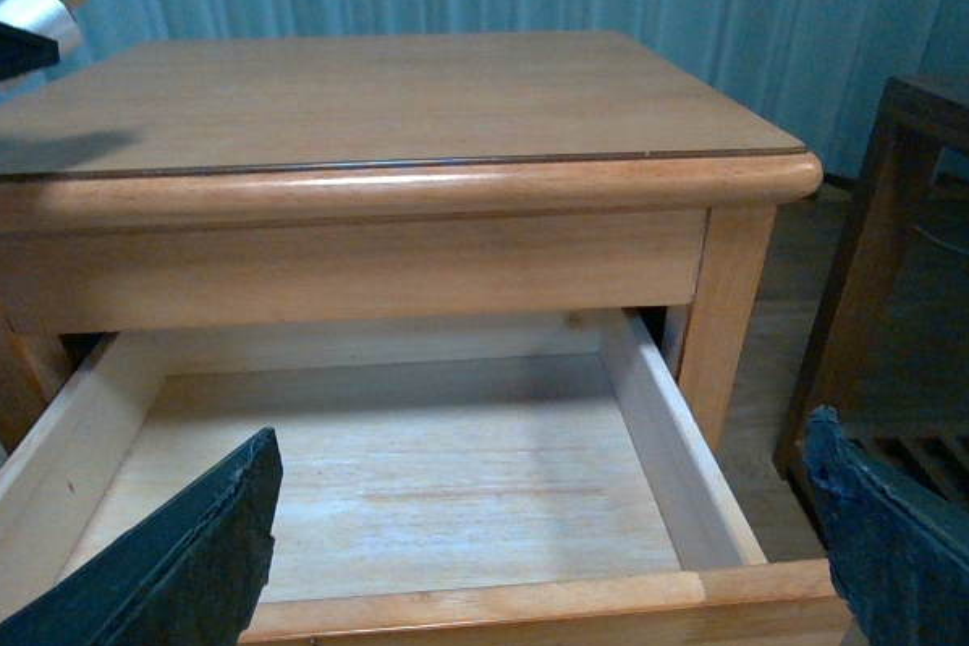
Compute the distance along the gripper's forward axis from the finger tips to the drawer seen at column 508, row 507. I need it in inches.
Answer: approx. 7.6 inches
